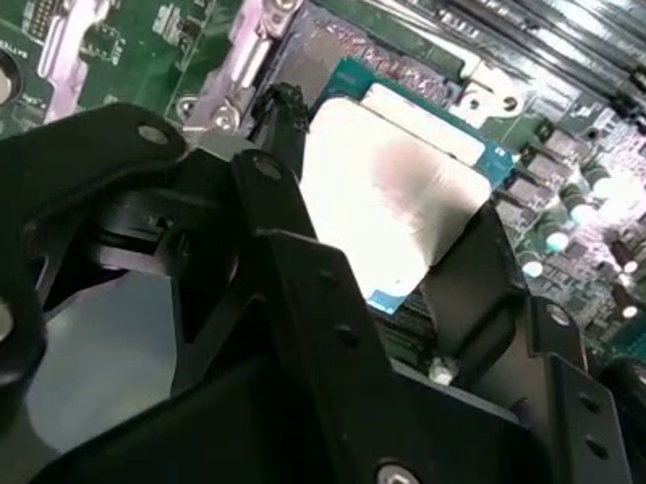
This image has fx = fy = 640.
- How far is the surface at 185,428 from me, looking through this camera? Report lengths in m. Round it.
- Close to 0.07 m.
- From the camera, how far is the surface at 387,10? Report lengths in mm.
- Approximately 199 mm.
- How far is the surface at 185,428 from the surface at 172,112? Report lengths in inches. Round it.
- I get 7 in.
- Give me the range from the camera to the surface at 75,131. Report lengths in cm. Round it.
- 10 cm.
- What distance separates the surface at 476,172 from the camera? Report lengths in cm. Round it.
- Depth: 15 cm.
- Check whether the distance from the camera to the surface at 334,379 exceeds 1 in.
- yes
